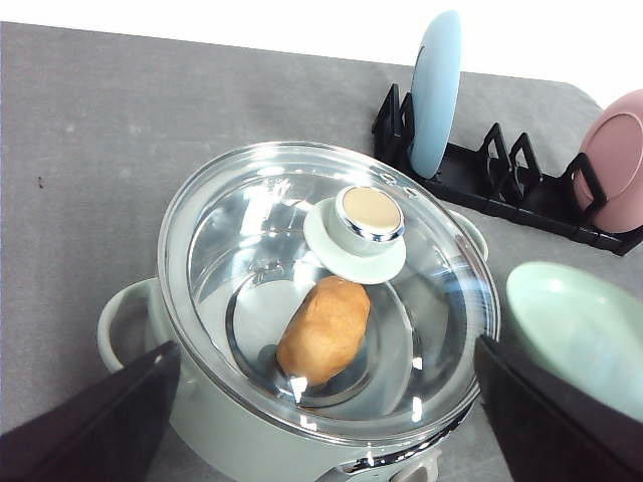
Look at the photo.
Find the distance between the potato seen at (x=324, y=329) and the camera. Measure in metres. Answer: approx. 0.325 m
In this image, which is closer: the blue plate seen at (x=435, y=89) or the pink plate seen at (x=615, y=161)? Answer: the blue plate
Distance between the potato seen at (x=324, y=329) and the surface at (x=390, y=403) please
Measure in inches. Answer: approx. 3.8 in
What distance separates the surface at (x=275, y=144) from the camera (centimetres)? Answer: approx. 36.6 cm
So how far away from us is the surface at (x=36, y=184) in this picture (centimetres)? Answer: approx. 45.1 cm
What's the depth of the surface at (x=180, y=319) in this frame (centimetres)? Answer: approx. 26.0 cm
